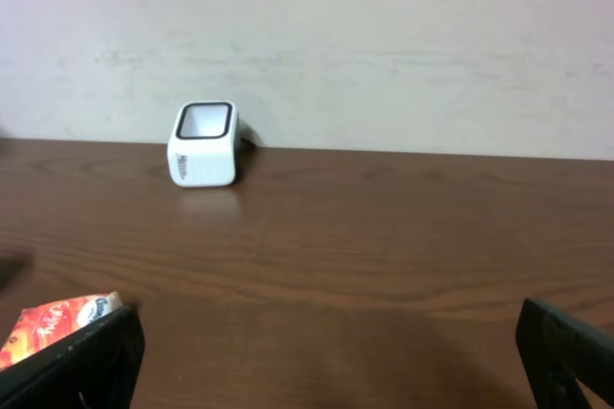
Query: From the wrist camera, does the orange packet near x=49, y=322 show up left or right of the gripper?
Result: left
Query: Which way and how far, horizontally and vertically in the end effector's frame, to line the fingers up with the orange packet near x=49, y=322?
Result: left: 206 mm and down: 122 mm
